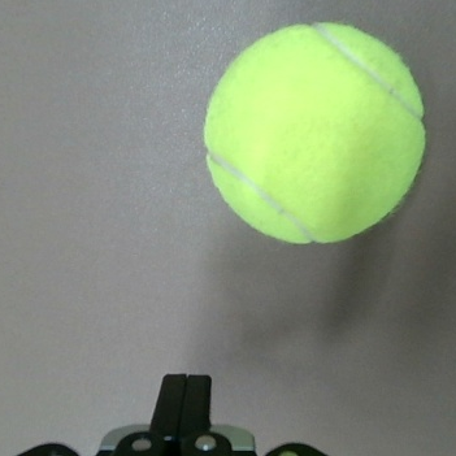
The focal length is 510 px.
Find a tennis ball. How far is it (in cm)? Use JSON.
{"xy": [315, 126], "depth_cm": 12.3}
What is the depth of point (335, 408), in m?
0.192
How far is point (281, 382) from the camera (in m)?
0.194
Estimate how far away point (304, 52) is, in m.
0.125
